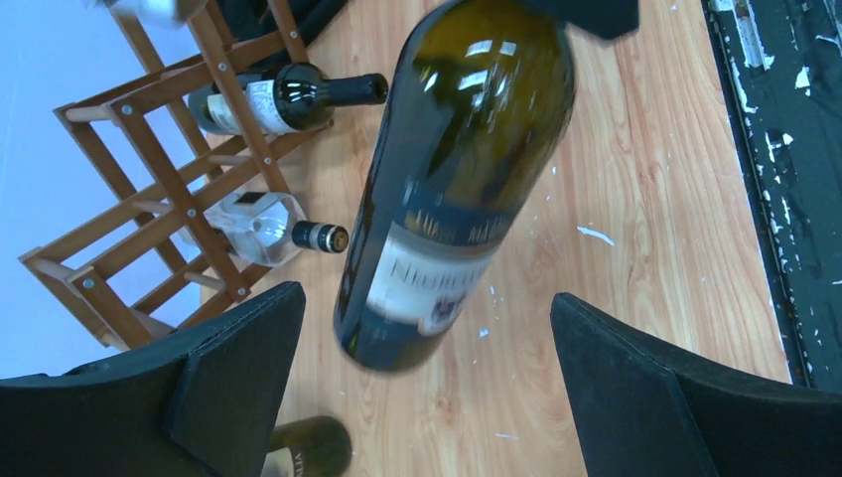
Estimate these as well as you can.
camera frame (x forward, y left, z up): where is the wine bottle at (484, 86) relative to the fingertip point, in centimetres?
Answer: (0.9, -2.1, 7.6)
